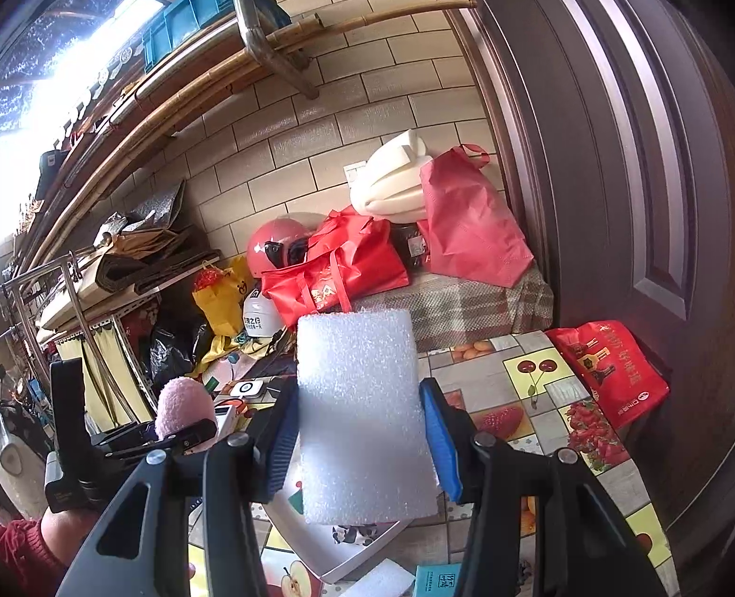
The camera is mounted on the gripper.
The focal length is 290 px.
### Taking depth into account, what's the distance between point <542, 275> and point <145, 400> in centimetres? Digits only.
150.6

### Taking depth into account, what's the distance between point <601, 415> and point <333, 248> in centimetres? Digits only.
69.5

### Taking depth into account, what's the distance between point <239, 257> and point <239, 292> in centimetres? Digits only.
17.3

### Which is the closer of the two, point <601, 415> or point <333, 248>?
point <601, 415>

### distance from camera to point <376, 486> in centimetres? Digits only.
9.5

